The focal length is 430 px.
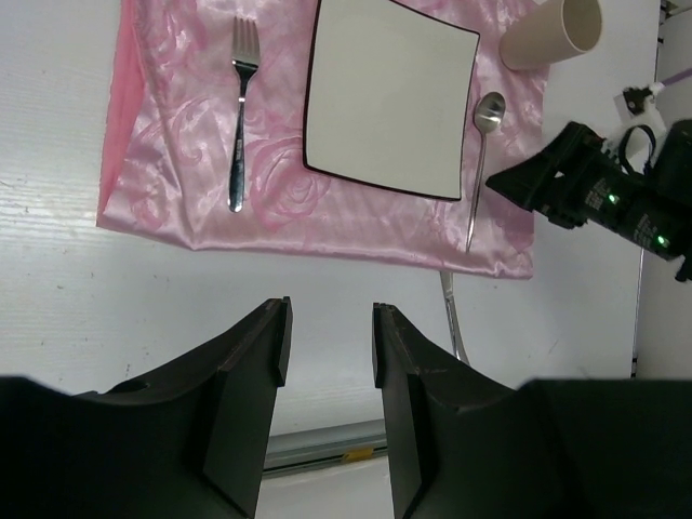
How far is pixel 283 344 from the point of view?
146 millimetres

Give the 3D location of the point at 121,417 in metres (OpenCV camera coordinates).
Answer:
(-0.025, 0.017, 0.046)

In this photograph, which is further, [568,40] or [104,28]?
[568,40]

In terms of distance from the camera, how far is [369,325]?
0.51 meters

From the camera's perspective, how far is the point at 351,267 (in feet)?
1.62

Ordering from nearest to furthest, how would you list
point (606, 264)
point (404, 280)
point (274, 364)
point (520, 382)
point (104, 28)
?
point (274, 364) < point (104, 28) < point (404, 280) < point (520, 382) < point (606, 264)

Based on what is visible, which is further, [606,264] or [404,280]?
[606,264]

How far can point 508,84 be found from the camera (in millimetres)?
579

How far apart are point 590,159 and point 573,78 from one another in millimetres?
309

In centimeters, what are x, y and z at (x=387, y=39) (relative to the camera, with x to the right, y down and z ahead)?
(4.7, -25.6, 48.3)

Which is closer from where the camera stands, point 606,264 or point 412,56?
point 412,56

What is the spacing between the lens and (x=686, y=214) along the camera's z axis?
1.225 ft

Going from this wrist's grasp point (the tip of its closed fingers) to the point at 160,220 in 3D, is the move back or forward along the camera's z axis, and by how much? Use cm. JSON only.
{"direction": "forward", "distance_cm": 23.6}

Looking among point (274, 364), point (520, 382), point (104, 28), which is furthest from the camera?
point (520, 382)

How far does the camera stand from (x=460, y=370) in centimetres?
8.7

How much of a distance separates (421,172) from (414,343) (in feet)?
1.42

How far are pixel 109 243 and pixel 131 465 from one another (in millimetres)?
375

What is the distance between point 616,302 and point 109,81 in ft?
2.67

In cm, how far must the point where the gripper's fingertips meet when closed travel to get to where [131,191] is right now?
29.9

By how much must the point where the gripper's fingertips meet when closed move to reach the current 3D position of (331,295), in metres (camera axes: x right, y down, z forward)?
(-0.011, 0.020, 0.335)

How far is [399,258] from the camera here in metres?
0.50

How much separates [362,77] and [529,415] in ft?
1.60

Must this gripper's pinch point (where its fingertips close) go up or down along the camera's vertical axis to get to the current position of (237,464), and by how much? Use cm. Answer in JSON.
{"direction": "down", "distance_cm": 2.7}

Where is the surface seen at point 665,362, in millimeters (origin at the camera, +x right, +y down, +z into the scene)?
(593, 185, 779)

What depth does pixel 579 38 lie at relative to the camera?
0.52m

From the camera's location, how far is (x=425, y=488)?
0.07m

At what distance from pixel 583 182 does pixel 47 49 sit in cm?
51.1
